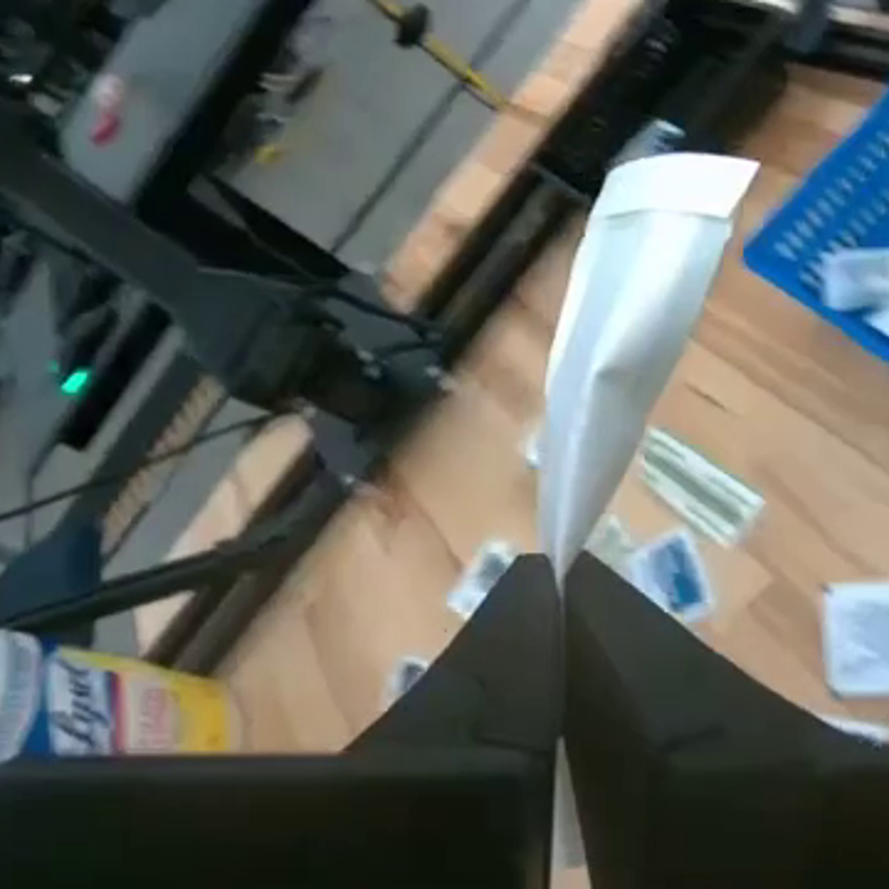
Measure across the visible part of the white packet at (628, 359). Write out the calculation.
True size ≈ 1.6 cm
Endpoints: (556, 331), (671, 376)
Size in pixels = √((671 - 556)² + (376 - 331)²) = 123 px
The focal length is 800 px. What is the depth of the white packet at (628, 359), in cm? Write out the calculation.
Distance = focal length · true size / size in pixels = 800 · 1.6 / 123 = 10.4 cm
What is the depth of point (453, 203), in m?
0.702
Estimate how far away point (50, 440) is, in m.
1.030
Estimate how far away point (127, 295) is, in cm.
102.2
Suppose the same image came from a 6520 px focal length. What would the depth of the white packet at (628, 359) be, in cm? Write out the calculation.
Distance = focal length · true size / size in pixels = 6520 · 1.6 / 123 = 84.8 cm
